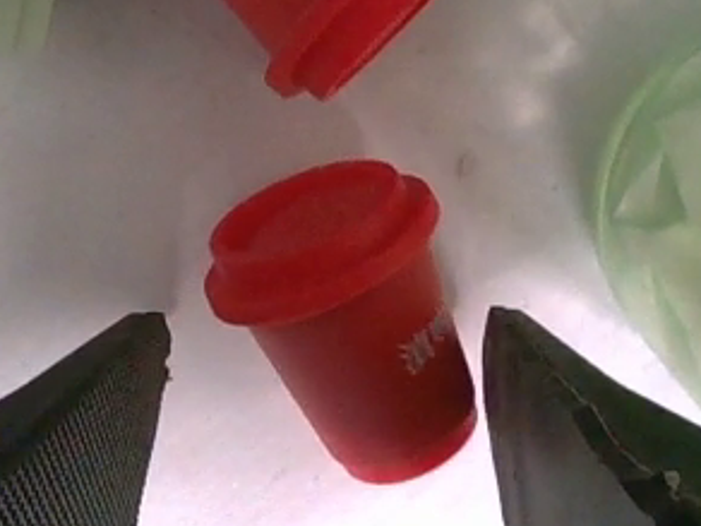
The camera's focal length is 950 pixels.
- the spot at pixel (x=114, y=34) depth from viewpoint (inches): 5.9
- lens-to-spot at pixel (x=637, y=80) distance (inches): 6.3
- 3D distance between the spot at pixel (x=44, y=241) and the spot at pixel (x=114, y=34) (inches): 1.4
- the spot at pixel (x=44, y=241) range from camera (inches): 6.0
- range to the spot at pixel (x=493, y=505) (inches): 6.7
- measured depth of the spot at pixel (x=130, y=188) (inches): 6.1
